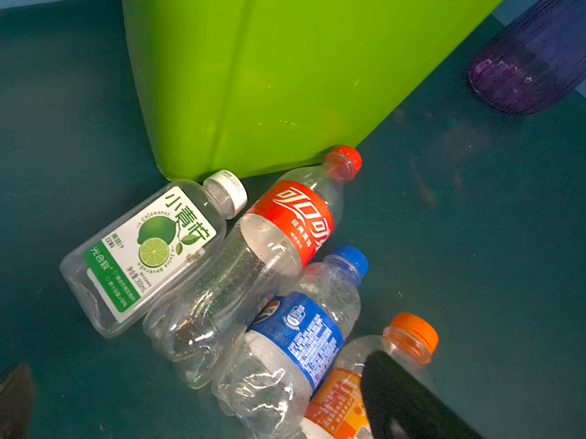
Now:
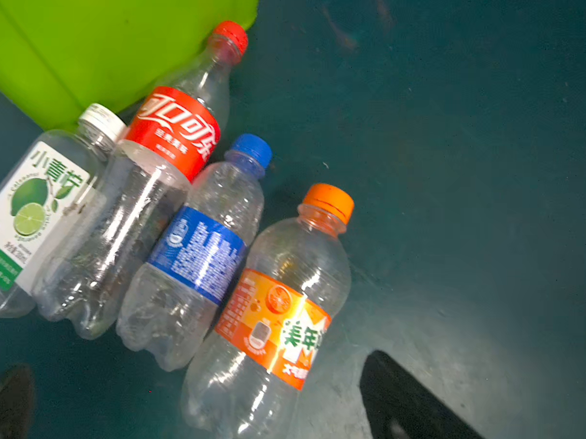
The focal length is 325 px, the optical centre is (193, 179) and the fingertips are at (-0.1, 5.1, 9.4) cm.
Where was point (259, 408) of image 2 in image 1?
out of view
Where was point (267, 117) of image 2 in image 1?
[357, 234]
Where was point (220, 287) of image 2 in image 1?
[320, 379]
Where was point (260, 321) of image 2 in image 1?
[364, 426]
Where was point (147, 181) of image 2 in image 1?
[270, 258]
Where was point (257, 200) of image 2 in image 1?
[357, 310]
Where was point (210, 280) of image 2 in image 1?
[317, 370]
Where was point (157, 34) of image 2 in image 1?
[297, 138]
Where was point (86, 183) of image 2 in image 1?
[211, 238]
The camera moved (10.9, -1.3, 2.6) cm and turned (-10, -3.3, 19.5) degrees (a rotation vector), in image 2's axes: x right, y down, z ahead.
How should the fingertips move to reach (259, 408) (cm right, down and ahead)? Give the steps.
Same point in image 1: out of view, so can't triangulate
Depth by eye ≈ 16.5 cm
Right of the camera ≈ 3.4 cm
Down from the camera ≈ 10.8 cm
Offset = (right, down, depth) - fingertips = (3.4, 10.8, 16.5) - (-0.1, 5.1, 9.4) = (3.5, 5.7, 7.1) cm
Between the fingers? no
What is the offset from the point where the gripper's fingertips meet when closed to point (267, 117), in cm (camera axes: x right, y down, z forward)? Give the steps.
Same point in image 1: (357, 234)
Lens distortion: small
With the camera's turn undone = (357, 234) rotated by (10, 3.3, -19.5) degrees = (381, 116)
Shift in x = 381 - 267 = 114 px
Pixels from centre = 381 - 193 = 188 px
Depth = (focal length · move right - pixels from centre · move ahead) / shift = (325 · 10.9 - 188 · 2.6) / 114 = (3542.5 - 488.8) / 114 = 3053.7 / 114 = 26.8 cm
Right of the camera ≈ 6.1 cm
Down from the camera ≈ -4.8 cm
Offset = (right, down, depth) - fingertips = (6.1, -4.8, 26.8) - (-0.1, 5.1, 9.4) = (6.2, -9.9, 17.4) cm
Between the fingers? no
